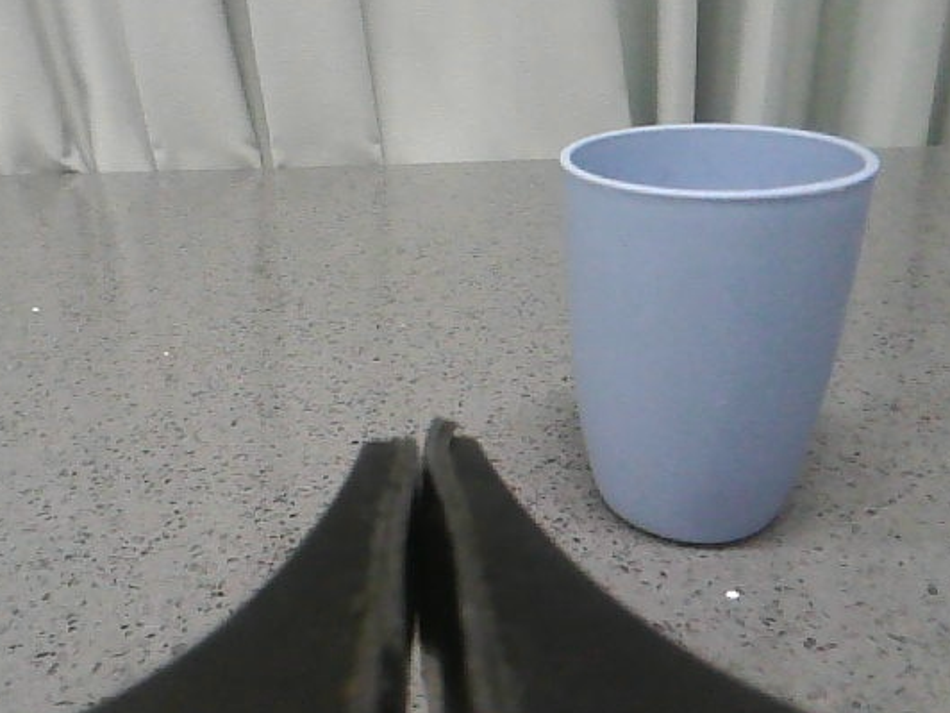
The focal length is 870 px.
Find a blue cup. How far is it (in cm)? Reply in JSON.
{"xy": [715, 333], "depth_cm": 21.1}
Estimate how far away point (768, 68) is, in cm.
66.0
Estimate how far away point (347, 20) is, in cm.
64.7
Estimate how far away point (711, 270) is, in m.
0.203
